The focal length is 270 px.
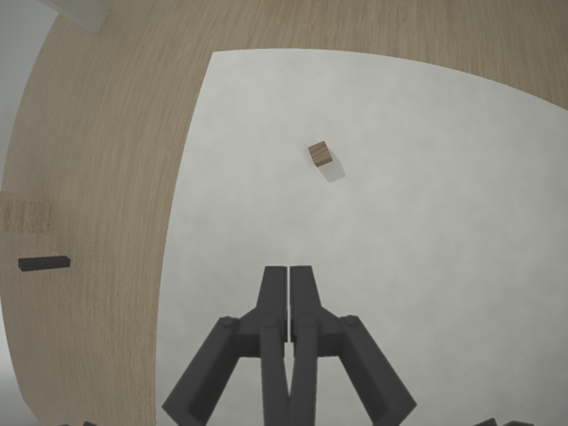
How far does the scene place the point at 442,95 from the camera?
1.006ft

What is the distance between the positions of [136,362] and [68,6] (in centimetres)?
287.8

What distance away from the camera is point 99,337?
1.463 meters

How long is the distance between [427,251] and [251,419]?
39.1 centimetres

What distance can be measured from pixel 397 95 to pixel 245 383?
0.489m

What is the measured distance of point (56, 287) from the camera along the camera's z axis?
1660 mm

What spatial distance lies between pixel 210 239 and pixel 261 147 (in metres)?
0.157

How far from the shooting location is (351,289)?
33.4 cm

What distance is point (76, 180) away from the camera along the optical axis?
1580 millimetres

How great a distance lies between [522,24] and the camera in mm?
780

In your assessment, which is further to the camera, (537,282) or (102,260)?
(102,260)

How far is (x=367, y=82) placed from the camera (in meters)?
0.338

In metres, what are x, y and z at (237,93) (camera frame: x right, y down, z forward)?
(-0.074, -0.190, 0.395)

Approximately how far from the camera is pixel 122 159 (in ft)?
4.661

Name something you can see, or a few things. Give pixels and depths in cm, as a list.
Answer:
- block (320, 154): 33.0 cm

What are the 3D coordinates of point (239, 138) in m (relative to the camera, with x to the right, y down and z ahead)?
(-0.067, -0.111, 0.389)

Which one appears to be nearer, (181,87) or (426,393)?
(426,393)

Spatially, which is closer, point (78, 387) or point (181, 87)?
point (181, 87)
